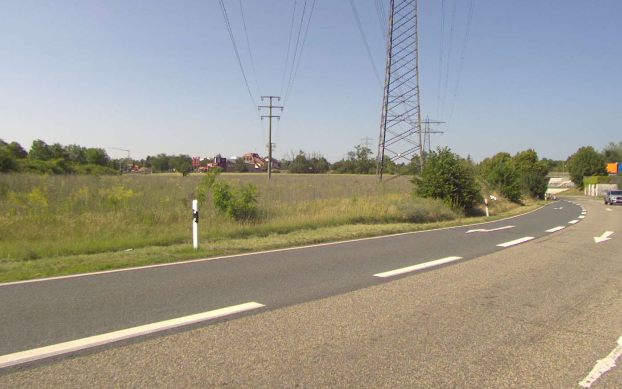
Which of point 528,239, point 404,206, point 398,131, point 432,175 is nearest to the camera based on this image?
point 528,239

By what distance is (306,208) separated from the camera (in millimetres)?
19553

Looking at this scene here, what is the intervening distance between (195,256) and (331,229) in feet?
20.8

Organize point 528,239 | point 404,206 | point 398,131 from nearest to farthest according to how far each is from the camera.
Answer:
point 528,239, point 404,206, point 398,131

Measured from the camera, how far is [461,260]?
9.41 meters

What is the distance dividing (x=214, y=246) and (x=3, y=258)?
14.5ft

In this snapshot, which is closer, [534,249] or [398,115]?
[534,249]

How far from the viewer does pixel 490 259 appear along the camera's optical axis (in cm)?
962

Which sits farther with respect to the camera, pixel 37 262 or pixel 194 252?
pixel 194 252

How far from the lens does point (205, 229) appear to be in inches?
468

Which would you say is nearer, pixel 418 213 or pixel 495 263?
pixel 495 263

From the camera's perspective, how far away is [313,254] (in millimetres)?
9802

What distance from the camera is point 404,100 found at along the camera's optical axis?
67.5 meters

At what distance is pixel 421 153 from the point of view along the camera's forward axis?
61969mm

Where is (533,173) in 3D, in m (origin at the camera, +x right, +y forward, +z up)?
(34.68, 72.45, 3.18)

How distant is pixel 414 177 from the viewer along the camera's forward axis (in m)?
29.8

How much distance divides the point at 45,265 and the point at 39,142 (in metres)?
81.8

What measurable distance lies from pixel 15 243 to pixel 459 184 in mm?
24951

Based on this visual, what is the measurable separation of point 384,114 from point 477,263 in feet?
184

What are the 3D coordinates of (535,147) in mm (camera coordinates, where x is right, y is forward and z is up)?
(39544, 81636, 7969)

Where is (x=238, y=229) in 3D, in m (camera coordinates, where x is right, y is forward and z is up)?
(-2.12, 12.82, -0.99)

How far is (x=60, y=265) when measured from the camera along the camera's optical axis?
772 centimetres

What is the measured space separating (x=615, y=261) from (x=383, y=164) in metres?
60.0
